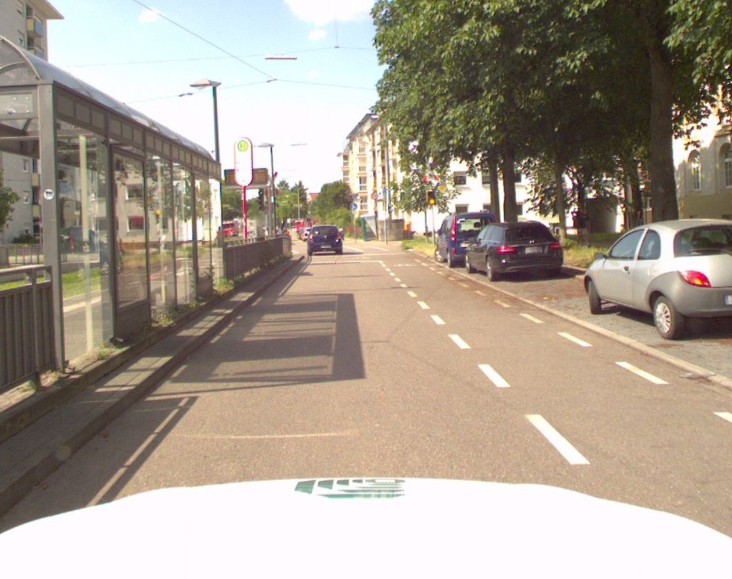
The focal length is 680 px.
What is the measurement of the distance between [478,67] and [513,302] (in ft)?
16.5

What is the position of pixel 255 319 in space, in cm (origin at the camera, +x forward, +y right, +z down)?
(1110, -181, 47)

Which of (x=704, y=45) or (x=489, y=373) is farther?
(x=704, y=45)

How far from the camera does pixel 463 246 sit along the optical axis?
72.4ft

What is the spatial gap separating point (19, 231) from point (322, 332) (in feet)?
176

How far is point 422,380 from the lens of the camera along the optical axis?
6620 millimetres

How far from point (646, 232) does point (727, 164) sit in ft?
103

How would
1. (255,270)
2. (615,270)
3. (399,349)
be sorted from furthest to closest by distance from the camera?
(255,270) → (615,270) → (399,349)

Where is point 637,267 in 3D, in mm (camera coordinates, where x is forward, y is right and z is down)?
(9217, 3606, -318)

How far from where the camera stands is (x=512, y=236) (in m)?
16.8

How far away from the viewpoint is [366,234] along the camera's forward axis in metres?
58.3

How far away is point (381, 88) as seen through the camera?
29.3 meters

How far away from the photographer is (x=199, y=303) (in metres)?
11.2

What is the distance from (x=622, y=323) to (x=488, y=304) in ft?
10.6

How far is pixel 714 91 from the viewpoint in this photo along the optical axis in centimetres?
1675

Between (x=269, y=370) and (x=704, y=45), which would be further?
(x=704, y=45)

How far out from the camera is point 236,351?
8347mm

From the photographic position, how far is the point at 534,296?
539 inches

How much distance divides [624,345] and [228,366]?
15.6ft

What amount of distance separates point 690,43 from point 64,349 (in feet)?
31.0

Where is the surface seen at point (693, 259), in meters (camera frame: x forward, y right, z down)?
(8.36, 3.94, -0.38)

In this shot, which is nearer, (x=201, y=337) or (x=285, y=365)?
(x=285, y=365)

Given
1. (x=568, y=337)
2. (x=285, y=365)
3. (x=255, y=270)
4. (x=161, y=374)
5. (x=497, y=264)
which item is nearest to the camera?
(x=161, y=374)
